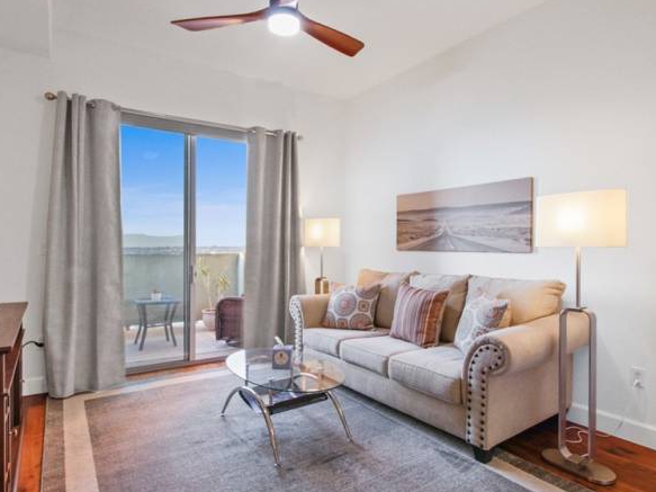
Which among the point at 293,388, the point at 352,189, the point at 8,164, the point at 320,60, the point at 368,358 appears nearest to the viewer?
the point at 293,388

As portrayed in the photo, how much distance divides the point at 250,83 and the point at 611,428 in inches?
163

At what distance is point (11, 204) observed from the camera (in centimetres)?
331

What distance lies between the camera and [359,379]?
9.79ft

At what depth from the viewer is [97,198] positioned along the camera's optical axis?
11.6 feet

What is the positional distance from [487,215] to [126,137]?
3155 millimetres

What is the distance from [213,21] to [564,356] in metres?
2.74

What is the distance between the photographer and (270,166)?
14.5ft

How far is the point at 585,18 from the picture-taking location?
2717 mm

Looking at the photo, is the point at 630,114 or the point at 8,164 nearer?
the point at 630,114

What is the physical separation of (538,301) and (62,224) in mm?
3478

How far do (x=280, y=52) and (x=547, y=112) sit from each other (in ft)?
7.41

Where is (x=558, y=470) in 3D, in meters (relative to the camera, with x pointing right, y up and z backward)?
(1.19, -1.15, -2.13)

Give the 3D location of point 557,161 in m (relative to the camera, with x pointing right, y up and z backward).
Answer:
(1.56, 0.57, -2.87)

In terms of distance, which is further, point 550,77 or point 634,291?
point 550,77

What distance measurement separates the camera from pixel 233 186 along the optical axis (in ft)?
14.7

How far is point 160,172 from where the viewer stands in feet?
13.3

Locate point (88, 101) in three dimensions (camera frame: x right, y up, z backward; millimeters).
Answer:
(-1900, 1143, -3531)

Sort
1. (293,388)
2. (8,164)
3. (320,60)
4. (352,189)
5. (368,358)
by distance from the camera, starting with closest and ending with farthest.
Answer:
(293,388) < (368,358) < (8,164) < (320,60) < (352,189)

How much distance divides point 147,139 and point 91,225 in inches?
37.9

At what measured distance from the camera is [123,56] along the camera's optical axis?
374 cm

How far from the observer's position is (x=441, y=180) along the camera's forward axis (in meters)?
3.72
